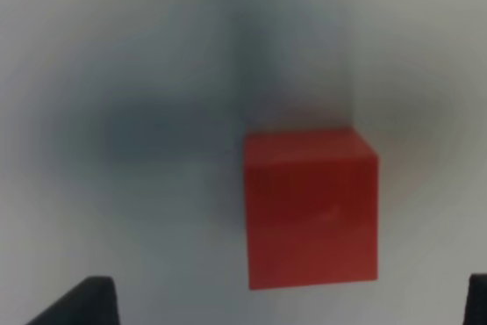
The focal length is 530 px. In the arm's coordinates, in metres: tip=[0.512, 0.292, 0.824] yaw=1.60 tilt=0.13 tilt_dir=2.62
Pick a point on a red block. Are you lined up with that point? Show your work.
Red block: at (311, 180)
Where the gripper would land: (288, 232)
Offset right in the image ≈ 0.006 m
Offset up in the image ≈ 0.016 m
Image right, in the arm's axes = (cos(yaw), sin(yaw)) = (cos(1.60), sin(1.60)) = (-0.029, 1.000)
Image up, in the arm's axes = (-sin(yaw), cos(yaw)) = (-1.000, -0.029)
Move = offset right * image right + offset up * image up = 0.006 * (-0.029, 1.000) + 0.016 * (-1.000, -0.029) = (-0.016, 0.006) m
Target = tip + move = (0.512, 0.292) + (-0.016, 0.006) = (0.496, 0.298) m
Length of the move = sqrt((-0.016)^2 + 0.006^2) = 0.017 m
Lined up (within 0.02 m)? 0.017 < 0.02, so yes
